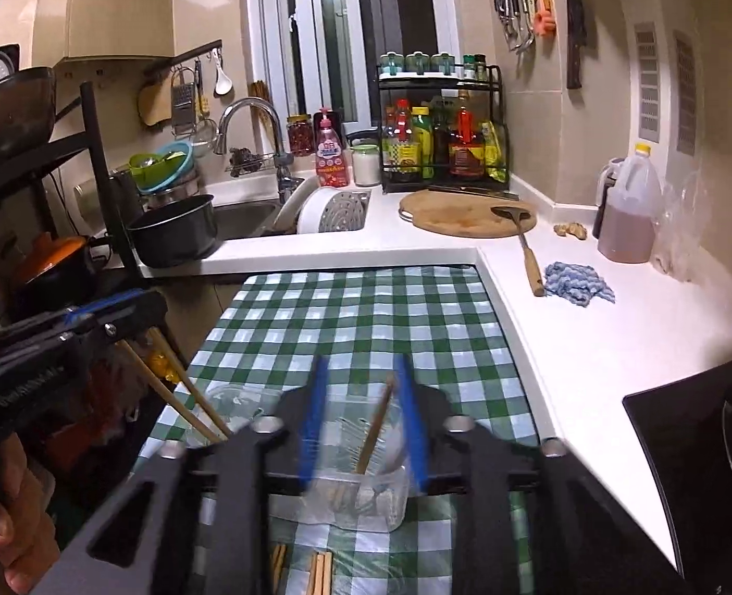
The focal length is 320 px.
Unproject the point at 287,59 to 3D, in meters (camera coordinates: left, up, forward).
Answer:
(0.306, 0.935, 0.978)

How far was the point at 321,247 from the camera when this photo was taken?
655mm

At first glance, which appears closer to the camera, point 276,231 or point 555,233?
point 555,233

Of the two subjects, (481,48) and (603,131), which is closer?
(603,131)

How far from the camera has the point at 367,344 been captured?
1.545 feet

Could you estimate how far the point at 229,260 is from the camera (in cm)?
65.8

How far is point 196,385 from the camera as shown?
1.368 ft

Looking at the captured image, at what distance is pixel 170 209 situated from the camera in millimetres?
706

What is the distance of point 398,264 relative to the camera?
63.8 cm

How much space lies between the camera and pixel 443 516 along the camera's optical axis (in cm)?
25.2

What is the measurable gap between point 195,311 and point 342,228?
44.2 cm

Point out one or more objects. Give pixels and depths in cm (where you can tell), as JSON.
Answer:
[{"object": "green checked table", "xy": [361, 311], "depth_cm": 54.0}, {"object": "stove", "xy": [699, 445]}, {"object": "black pot", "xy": [174, 232], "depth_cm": 57.8}, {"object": "white L-shaped counter", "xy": [595, 342], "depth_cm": 34.6}, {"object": "clear plastic box", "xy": [355, 498]}, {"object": "spatula", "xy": [527, 253], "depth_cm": 51.6}]

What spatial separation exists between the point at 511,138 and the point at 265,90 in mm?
916

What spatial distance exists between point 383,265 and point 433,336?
0.217 metres

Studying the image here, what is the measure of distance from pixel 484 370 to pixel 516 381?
4.8cm

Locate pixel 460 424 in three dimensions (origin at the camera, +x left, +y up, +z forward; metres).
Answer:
(-0.026, -0.035, 0.080)

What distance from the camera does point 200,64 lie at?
33.83 inches

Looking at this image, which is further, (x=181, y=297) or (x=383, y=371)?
(x=181, y=297)
